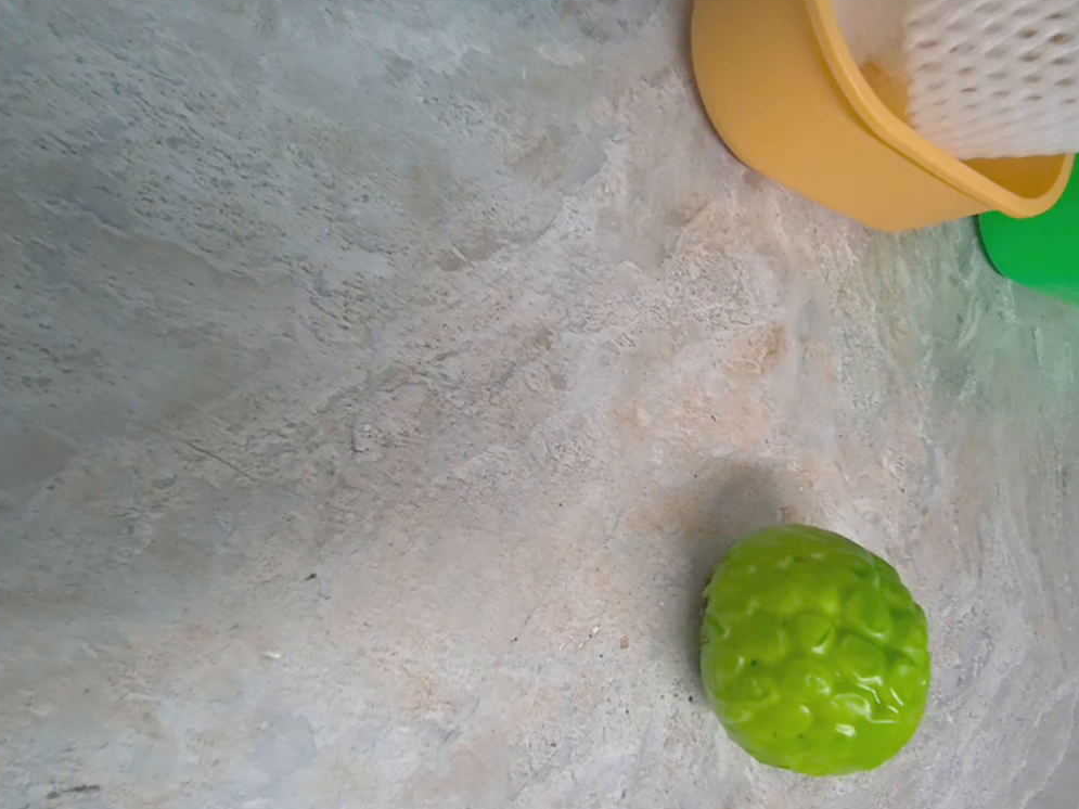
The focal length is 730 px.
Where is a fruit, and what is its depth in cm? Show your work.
Position in the image: (816, 627)
Edge pixels: (701, 650), (927, 650)
Size in pixels = 927 - 701 = 226 px
True size ≈ 6.6 cm
Depth = focal length × true size / size in pixels = 730 × 6.6 / 226 = 21.3 cm
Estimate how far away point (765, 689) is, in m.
0.209
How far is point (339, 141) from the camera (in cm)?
18.5
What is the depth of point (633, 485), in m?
0.235
